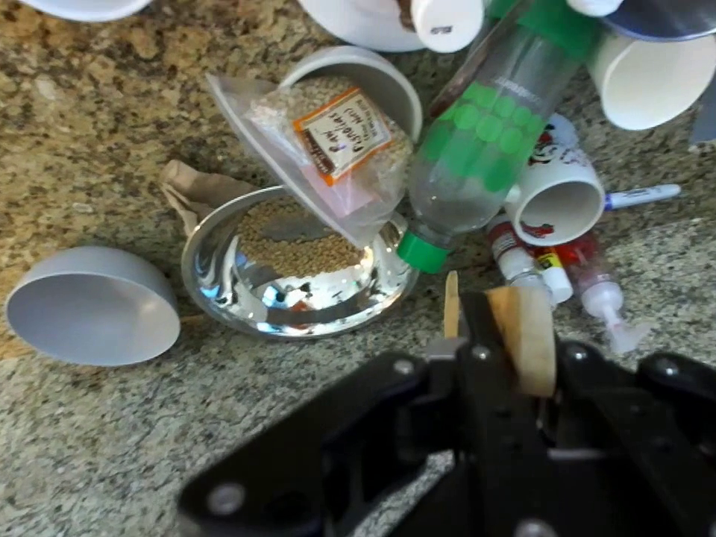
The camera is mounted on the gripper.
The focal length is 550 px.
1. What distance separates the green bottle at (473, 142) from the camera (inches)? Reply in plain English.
From the lens, the green bottle at (473, 142) is about 16.7 inches away.
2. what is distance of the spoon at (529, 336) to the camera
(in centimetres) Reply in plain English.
The estimated depth of the spoon at (529, 336) from the camera is 13.1 centimetres.
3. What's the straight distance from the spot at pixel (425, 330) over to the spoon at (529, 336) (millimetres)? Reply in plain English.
The direct distance between the spot at pixel (425, 330) and the spoon at (529, 336) works out to 536 millimetres.
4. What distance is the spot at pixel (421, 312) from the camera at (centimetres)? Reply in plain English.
In this image, the depth of the spot at pixel (421, 312) is roughly 67.9 centimetres.
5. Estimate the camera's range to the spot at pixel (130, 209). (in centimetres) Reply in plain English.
In this image, the depth of the spot at pixel (130, 209) is roughly 59.0 centimetres.
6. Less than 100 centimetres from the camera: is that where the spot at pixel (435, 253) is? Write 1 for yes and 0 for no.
1
